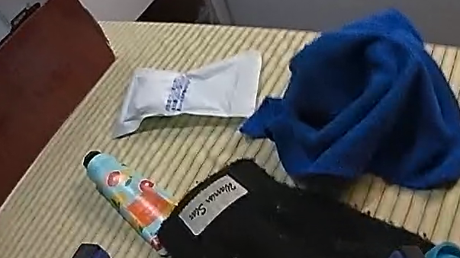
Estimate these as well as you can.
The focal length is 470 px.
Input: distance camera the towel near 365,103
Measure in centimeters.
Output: 26.3 cm
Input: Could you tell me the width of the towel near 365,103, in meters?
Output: 0.115 m
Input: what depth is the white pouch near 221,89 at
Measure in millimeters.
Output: 373 mm
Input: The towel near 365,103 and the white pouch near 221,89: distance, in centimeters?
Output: 14.2 cm
